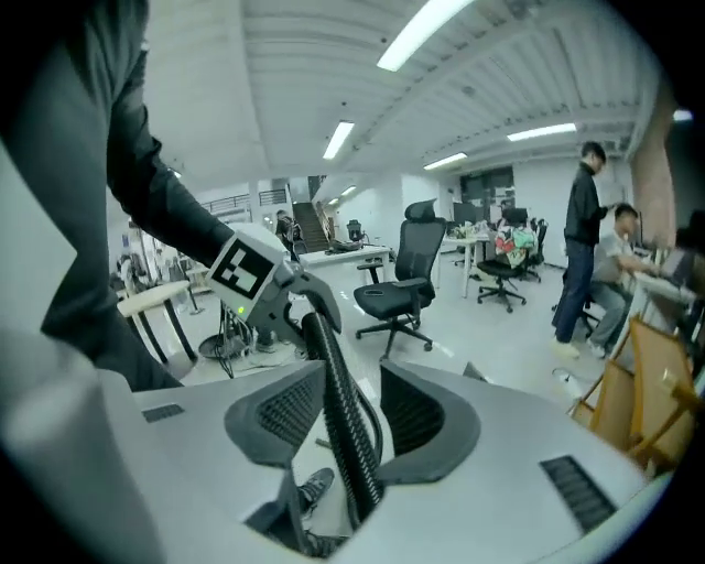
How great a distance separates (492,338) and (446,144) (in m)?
4.229

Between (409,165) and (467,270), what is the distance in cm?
356.8

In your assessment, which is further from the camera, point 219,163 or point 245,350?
point 219,163

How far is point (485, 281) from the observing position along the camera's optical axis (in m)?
2.384

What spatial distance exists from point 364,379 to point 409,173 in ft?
15.757

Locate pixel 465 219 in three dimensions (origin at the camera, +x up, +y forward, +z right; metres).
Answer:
(0.964, 2.288, 1.881)

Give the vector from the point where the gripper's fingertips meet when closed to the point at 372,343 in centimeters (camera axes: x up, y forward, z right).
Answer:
(-51.8, 132.1, 22.2)

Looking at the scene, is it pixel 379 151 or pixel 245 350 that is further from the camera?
pixel 379 151

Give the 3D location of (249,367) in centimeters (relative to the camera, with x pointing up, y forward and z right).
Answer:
(-75.9, 121.6, -85.5)

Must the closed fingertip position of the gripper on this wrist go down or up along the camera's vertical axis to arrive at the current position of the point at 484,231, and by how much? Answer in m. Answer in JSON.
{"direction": "up", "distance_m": 0.847}

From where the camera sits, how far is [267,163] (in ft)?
10.246

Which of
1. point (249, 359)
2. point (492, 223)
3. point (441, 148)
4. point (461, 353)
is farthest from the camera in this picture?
point (441, 148)

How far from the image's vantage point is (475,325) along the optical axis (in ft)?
4.558

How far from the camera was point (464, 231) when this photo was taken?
217.2cm

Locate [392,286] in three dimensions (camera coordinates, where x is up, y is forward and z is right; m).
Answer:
(-0.067, 1.439, 0.387)

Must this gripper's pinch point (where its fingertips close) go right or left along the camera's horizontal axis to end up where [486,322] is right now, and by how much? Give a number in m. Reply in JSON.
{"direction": "right", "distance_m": 1.416}

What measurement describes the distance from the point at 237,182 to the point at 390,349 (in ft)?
16.076

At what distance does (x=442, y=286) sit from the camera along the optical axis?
2428mm

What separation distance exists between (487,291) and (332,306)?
8.677 ft

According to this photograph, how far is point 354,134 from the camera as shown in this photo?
8.798 feet

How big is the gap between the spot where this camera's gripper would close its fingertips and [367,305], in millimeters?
1107

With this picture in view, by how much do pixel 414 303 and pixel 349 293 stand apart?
1.619 m

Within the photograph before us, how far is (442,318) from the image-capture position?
161.1 cm

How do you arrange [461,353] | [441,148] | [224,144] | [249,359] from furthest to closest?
[441,148] > [224,144] > [249,359] > [461,353]

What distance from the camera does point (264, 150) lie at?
2603 millimetres

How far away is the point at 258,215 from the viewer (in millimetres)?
3914

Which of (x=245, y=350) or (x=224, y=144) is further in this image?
(x=224, y=144)
